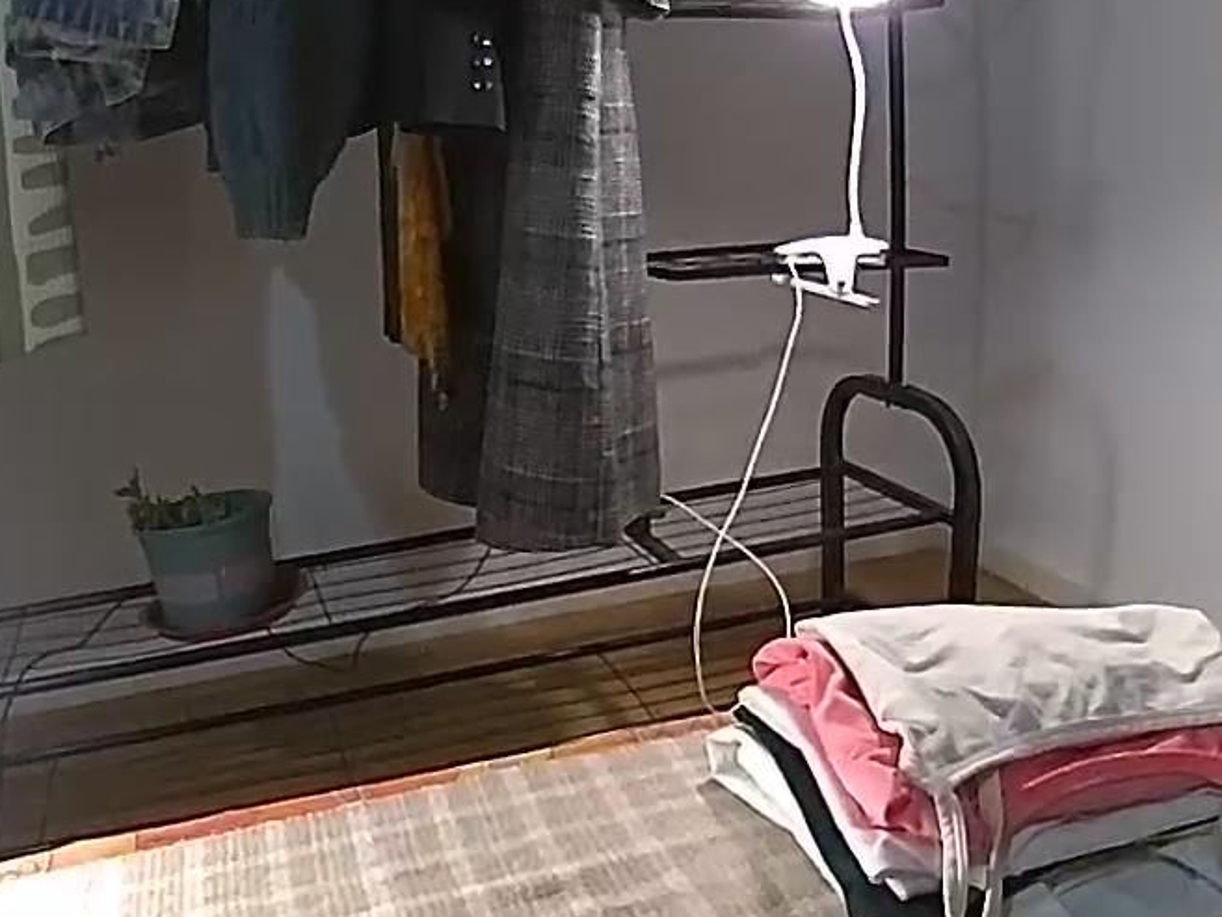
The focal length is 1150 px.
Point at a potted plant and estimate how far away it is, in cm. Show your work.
Location: (203, 547)
Endpoints: (194, 489), (205, 635)
Apparent size = sqrt((205 - 194)**2 + (635 - 489)**2) = 146 px
Physical size ~ 15.3 cm
Depth = focal length * physical size / apparent size = 1150 * 15.3 / 146 = 120.5 cm
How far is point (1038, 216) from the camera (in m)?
1.550
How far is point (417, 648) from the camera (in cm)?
155.0
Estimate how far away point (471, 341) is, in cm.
106.7
